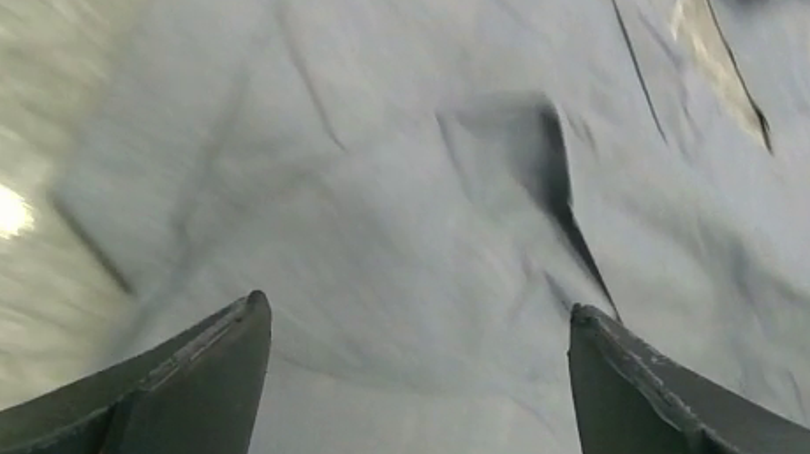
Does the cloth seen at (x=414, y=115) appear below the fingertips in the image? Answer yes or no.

No

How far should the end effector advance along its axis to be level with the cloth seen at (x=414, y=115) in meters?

0.169

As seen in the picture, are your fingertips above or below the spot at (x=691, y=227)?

Below

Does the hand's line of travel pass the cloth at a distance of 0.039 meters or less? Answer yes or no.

No

